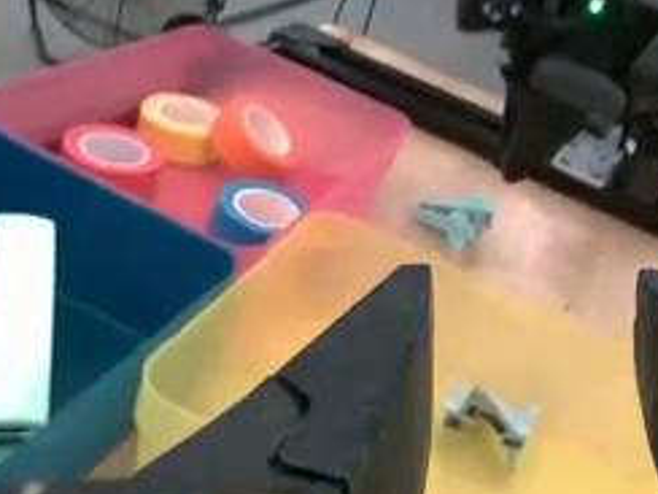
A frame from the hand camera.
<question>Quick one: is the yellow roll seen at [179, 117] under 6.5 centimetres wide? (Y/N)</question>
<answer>Y.</answer>
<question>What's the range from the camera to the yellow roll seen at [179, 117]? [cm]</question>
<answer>60.6 centimetres.</answer>
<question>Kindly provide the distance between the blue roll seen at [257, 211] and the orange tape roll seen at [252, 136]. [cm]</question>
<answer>7.8 centimetres.</answer>
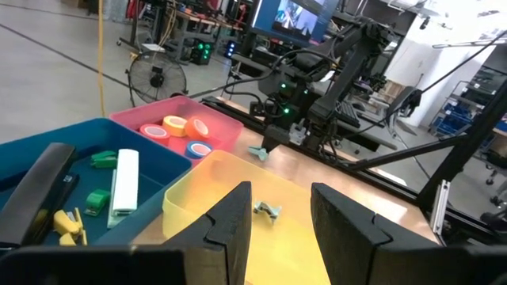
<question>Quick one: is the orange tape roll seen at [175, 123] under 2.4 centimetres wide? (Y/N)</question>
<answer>N.</answer>
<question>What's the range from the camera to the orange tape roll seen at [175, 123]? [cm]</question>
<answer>60.5 centimetres.</answer>
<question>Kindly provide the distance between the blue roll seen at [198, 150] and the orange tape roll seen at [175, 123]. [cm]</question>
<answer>11.6 centimetres.</answer>
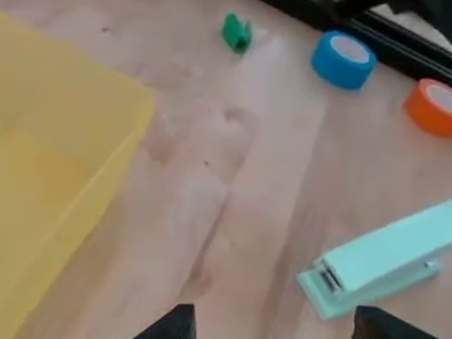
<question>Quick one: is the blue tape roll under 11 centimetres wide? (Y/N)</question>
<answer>Y.</answer>
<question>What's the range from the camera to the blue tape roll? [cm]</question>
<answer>44.7 centimetres.</answer>
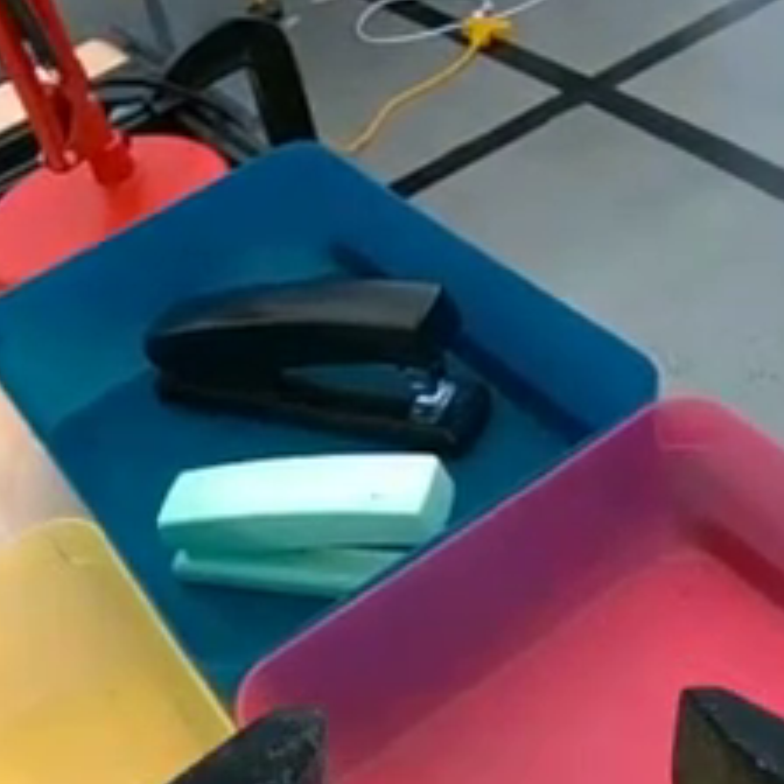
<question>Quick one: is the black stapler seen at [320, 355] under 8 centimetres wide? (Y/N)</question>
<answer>Y.</answer>
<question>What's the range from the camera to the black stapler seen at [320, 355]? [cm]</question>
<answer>46.1 centimetres.</answer>
